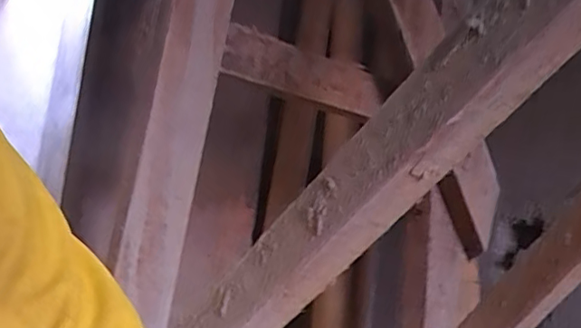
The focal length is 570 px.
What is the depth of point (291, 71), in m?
0.647
